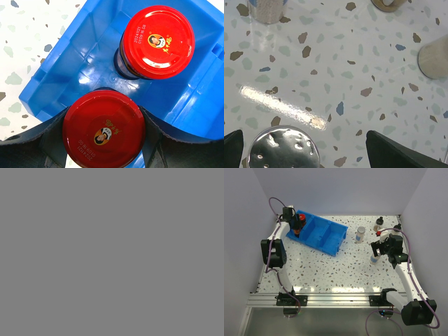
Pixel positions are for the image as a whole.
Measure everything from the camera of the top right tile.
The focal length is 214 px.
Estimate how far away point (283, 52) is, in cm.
32.4
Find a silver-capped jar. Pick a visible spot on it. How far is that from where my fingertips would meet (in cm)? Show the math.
Where the fingertips would meet: pixel (304, 135), depth ≈ 14.9 cm
Silver-capped jar: pixel (283, 162), depth ≈ 16.4 cm
Forward = object depth − fingertip depth = 16.4 − 14.9 = 1.5 cm
Right of the fingertips ≈ -1.6 cm
Down from the fingertips ≈ 2.2 cm
Total distance = √(forward² + right² + down²) = √(1.5² + (-1.6)² + 2.2²) = 3.1 cm
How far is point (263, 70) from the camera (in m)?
0.32
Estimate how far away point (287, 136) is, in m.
0.17
